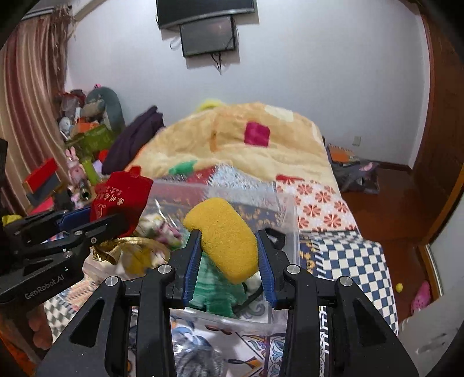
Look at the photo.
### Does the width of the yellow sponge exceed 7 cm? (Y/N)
N

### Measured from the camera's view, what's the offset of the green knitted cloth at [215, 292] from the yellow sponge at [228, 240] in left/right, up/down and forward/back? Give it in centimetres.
1.1 left, 5.7 down, 2.5 forward

